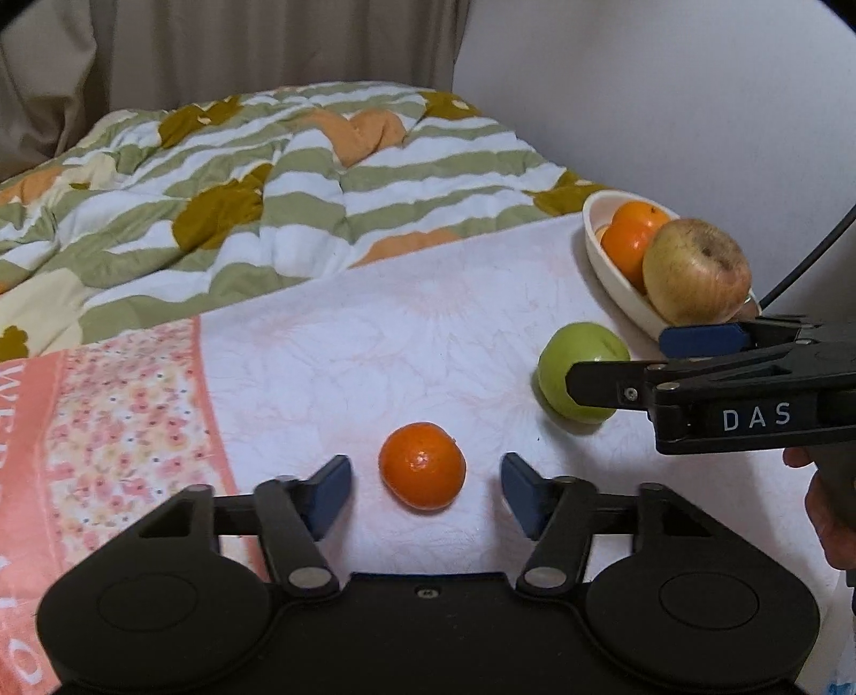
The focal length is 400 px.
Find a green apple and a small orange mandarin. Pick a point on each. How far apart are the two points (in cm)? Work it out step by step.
Green apple: at (587, 341), depth: about 18.6 cm
Small orange mandarin: at (423, 466), depth: about 15.2 cm
Offset across the image: about 9.5 cm
Depth offset = 18.6 - 15.2 = 3.4 cm
Total distance = sqrt(offset across the image^2 + depth offset^2) = sqrt(9.5^2 + 3.4^2) = 10.1 cm
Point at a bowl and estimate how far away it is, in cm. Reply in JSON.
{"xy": [598, 208], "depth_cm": 30.0}
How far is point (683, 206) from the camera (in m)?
0.696
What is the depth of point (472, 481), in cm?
18.4
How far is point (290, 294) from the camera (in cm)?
25.4
